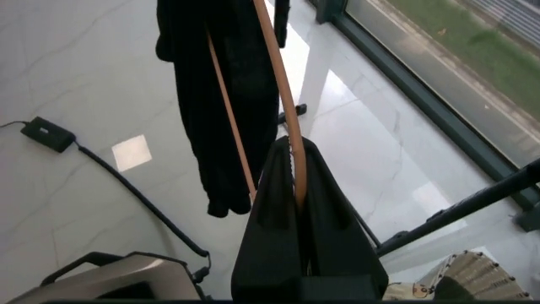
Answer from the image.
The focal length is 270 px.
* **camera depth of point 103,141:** 1.22 m
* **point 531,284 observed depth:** 1.06 m
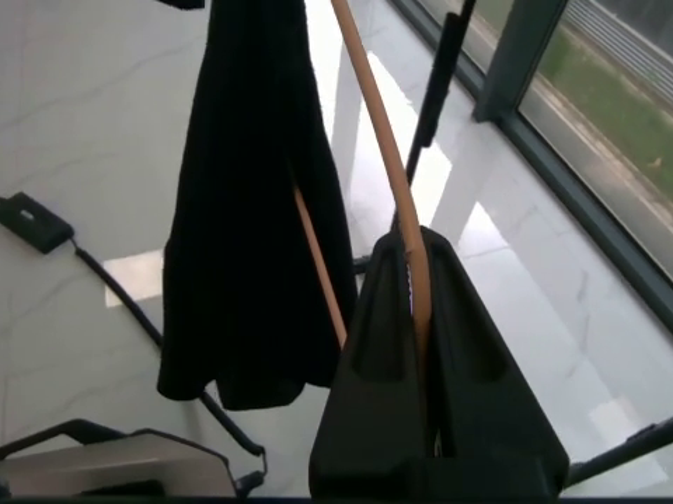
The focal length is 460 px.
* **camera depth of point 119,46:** 1.90 m
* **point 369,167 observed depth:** 1.69 m
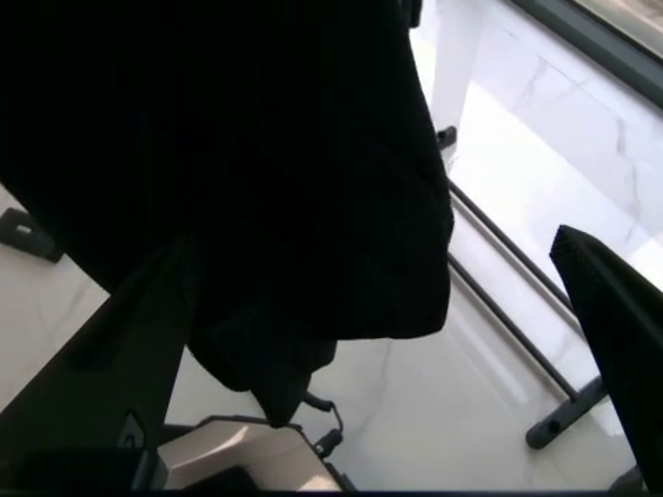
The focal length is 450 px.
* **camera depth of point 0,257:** 1.16 m
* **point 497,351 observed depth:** 1.05 m
